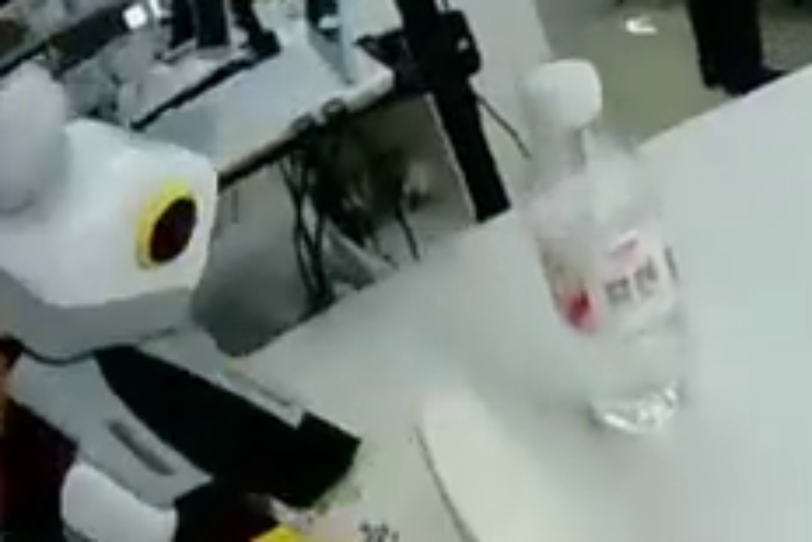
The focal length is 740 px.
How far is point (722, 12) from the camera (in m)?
2.396
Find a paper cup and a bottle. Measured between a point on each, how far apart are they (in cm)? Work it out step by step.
Paper cup: at (449, 526), depth ≈ 17.6 cm
Bottle: at (596, 229), depth ≈ 28.9 cm
Gap across the image ≈ 10.7 cm
Depth gap = 28.9 − 17.6 = 11.3 cm
Total distance = √(gap across the image² + depth gap²) = √(10.7² + 11.3²) = 15.6 cm
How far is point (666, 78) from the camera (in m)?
2.827
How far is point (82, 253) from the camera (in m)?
0.176
